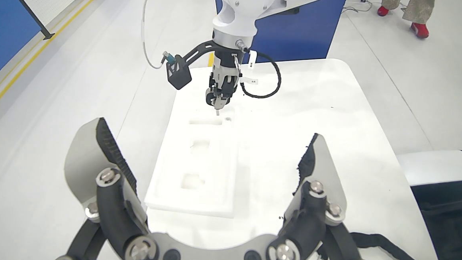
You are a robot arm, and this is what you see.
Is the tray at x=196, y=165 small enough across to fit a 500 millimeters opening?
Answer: Yes.
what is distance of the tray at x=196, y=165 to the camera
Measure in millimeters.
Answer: 465 millimeters.
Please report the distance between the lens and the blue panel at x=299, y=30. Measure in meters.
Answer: 0.642 meters.
